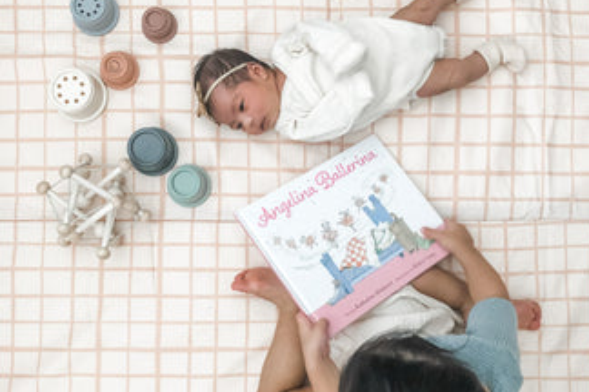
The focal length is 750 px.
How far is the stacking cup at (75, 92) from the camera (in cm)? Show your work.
Endpoints: (49, 95), (107, 95)
True size ~ 8.8 cm
Size in the image = 107 - 49 = 58 px
Distance = focal length * true size / size in the image = 750 * 8.8 / 58 = 113.8 cm
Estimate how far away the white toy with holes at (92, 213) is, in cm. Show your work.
Endpoints: (65, 166), (106, 259)
True size ~ 15.1 cm
Size in the image = sqrt((106 - 65)**2 + (259 - 166)**2) = 102 px
Distance = focal length * true size / size in the image = 750 * 15.1 / 102 = 111.0 cm
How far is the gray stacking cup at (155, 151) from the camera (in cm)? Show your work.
Endpoints: (126, 151), (178, 151)
True size ~ 7.7 cm
Size in the image = 178 - 126 = 52 px
Distance = focal length * true size / size in the image = 750 * 7.7 / 52 = 111.1 cm
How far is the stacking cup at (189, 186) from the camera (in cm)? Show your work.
Endpoints: (166, 186), (211, 186)
True size ~ 6.7 cm
Size in the image = 211 - 166 = 45 px
Distance = focal length * true size / size in the image = 750 * 6.7 / 45 = 111.7 cm
